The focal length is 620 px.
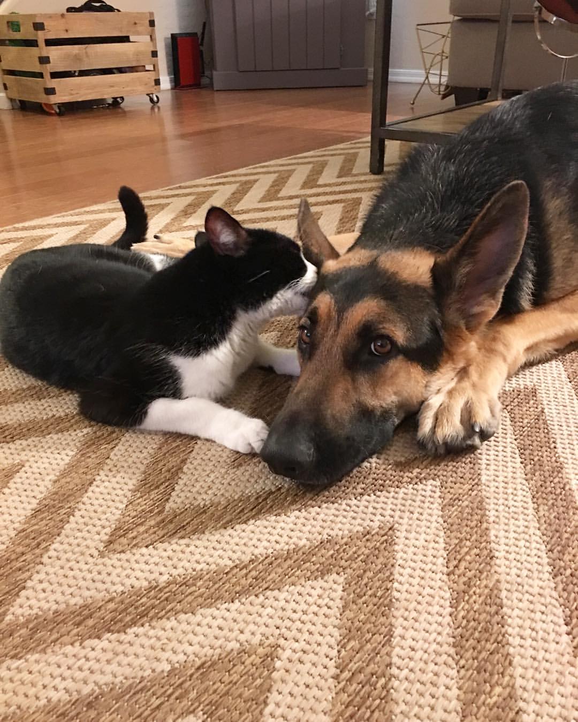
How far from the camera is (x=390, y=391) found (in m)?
1.15

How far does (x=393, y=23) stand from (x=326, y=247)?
6.90 metres

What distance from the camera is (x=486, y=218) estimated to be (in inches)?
43.5

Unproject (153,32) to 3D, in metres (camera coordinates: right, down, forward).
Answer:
(-1.33, -3.23, 6.12)

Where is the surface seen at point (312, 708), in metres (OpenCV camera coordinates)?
(0.03, 0.41, 0.74)

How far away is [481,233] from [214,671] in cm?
83

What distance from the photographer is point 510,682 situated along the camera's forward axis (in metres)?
0.76

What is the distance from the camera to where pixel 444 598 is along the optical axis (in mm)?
886

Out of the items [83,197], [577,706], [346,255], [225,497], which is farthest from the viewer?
[83,197]

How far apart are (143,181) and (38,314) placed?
2157 millimetres

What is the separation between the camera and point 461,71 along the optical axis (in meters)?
4.66

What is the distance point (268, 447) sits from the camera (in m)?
1.06

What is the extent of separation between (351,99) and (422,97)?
78 cm

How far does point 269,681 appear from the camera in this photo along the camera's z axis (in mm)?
779

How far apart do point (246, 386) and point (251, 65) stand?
6.68m

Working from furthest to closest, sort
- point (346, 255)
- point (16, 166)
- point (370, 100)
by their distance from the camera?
point (370, 100)
point (16, 166)
point (346, 255)

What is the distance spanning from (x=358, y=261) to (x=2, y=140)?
13.9 ft

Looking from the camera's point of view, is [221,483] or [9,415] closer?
[221,483]

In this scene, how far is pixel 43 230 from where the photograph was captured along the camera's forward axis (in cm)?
253

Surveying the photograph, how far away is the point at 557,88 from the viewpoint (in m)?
1.78

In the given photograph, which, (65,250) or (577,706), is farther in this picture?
(65,250)

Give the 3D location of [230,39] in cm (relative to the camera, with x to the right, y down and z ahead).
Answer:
(-65, -359, 696)

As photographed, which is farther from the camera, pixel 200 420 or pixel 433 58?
pixel 433 58
